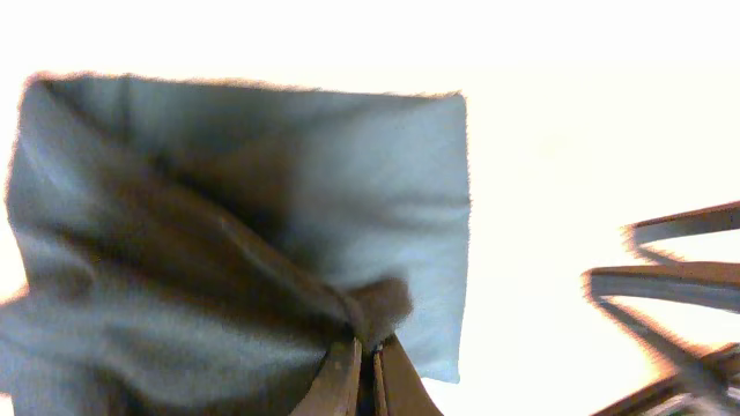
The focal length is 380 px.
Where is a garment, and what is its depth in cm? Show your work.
Position in the image: (239, 215)
Edges: (20, 246), (466, 246)
Span in pixels = 466 - 20 = 446 px
Actual span ~ 24.4 cm
Distance from the camera = focal length * actual span / span in pixels = 380 * 24.4 / 446 = 20.8 cm
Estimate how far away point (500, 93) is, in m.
0.225
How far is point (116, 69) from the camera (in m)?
0.168
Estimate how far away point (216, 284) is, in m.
0.191
